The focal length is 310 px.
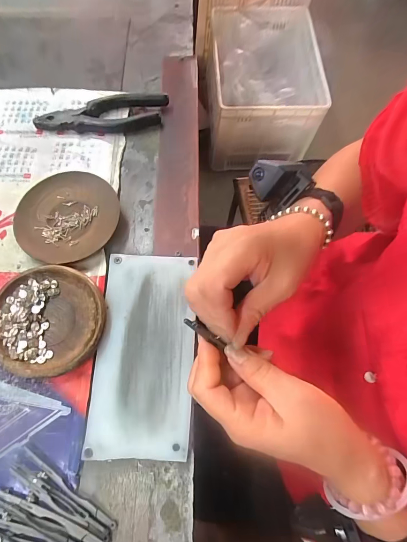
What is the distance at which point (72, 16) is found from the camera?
1.687 feet

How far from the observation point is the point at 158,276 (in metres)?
0.321

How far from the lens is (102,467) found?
24.5cm

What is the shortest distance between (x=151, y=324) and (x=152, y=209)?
0.144 meters

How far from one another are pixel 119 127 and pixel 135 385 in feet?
1.047

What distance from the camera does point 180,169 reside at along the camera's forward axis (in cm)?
39.3

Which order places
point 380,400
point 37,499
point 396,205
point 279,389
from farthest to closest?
point 396,205, point 380,400, point 37,499, point 279,389

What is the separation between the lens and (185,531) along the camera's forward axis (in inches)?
9.09

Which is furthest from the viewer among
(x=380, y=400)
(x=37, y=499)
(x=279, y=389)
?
(x=380, y=400)

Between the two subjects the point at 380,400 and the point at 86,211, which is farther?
the point at 86,211

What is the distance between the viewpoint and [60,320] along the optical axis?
295mm

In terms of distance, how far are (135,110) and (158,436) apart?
1.306ft

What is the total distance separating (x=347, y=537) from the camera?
0.232 m

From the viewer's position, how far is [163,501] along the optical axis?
9.45 inches

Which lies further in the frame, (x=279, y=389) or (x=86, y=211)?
(x=86, y=211)

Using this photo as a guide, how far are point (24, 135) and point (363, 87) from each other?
5.357ft

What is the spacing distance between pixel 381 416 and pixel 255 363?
145mm

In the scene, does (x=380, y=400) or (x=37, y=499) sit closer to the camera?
(x=37, y=499)

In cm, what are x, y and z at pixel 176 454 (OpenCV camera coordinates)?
(-2.4, 16.0, 25.1)

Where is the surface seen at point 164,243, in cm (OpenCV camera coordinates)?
(-4.7, -2.8, 35.1)

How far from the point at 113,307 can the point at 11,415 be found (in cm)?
13.9

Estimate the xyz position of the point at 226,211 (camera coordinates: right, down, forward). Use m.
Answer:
(0.071, -0.204, 1.161)

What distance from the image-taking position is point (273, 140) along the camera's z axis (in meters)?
1.152
